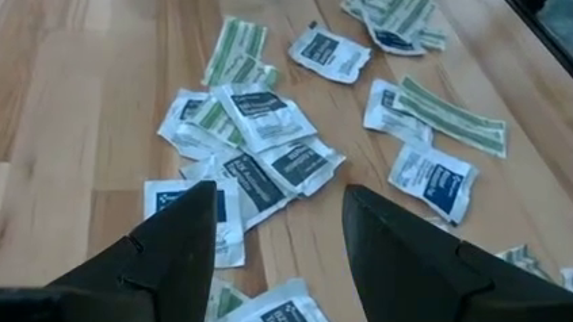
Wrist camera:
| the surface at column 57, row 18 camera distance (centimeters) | 30.3 |
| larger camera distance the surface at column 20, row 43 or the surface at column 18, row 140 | surface at column 20, row 43 |
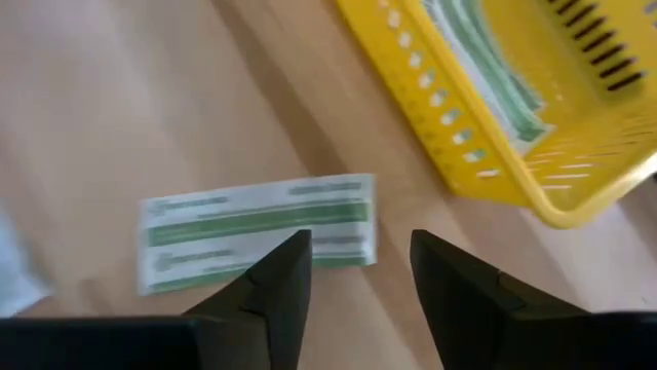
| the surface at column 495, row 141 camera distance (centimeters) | 8.8 |
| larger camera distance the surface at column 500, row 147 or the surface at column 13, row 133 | surface at column 13, row 133 |
